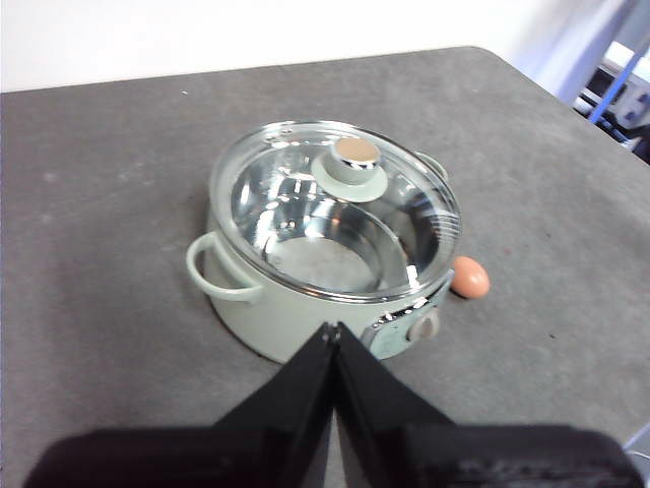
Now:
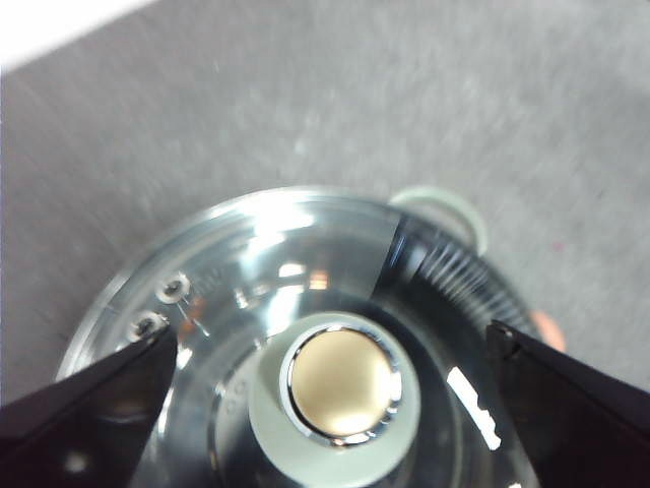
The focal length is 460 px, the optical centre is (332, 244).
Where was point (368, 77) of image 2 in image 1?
[411, 134]
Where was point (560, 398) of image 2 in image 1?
on the gripper
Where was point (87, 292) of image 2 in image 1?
[208, 179]
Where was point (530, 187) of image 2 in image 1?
[500, 217]
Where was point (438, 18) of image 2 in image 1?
[467, 119]
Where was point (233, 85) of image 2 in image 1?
[325, 114]
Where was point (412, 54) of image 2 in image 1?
[444, 131]
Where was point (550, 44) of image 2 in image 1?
[541, 152]
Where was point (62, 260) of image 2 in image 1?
[199, 161]
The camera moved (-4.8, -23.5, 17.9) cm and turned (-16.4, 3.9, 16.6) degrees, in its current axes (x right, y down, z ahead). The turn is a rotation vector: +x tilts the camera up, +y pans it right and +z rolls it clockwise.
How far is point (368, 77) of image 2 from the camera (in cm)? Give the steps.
Match in image 1: (411, 134)
Lens distortion: small
Without the rotation = (411, 134) rotated by (16.4, -3.9, -16.6) degrees = (328, -33)
Shift in y = -33 - 77 = -110 px
Pixels from centre = -33 - 244 = -277 px
Depth = (focal length * move down - pixels from centre * move ahead) / shift = (460 * (-23.5) - (-277) * 17.9) / (-110) = (-10810 - (-4958.3)) / (-110) = -5851.7 / (-110) = 53.2 cm
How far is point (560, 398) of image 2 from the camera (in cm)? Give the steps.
Match in image 1: it moves with the camera, so can't triangulate
Estimated depth: about 9.8 cm
